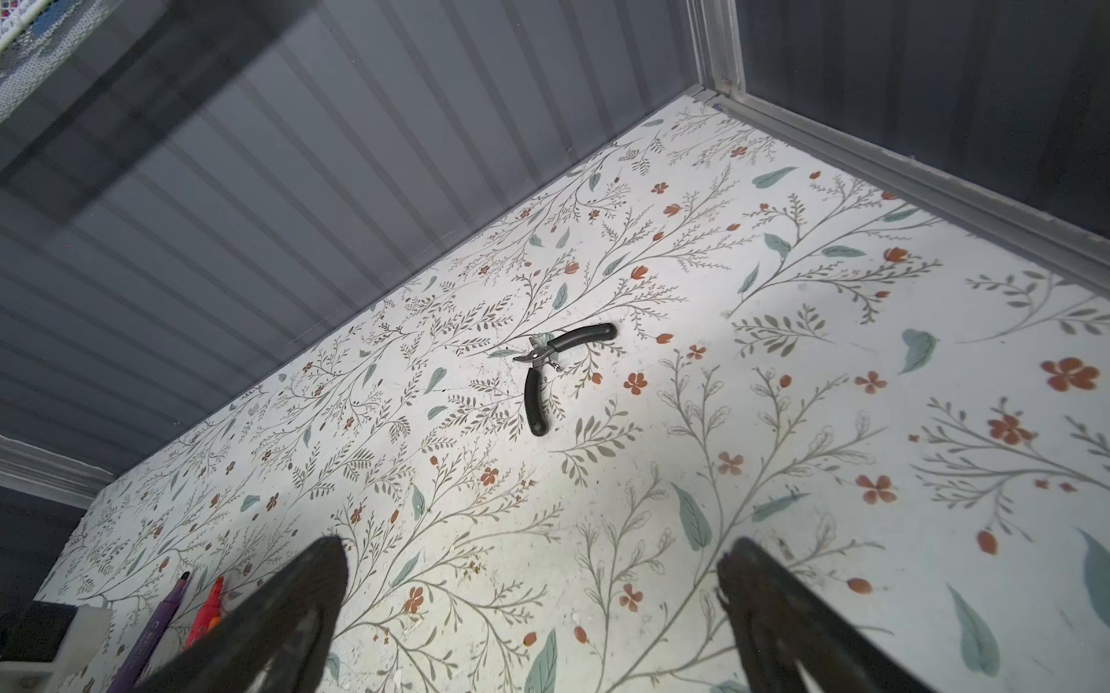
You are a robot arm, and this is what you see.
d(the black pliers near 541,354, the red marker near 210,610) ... 14.6 inches
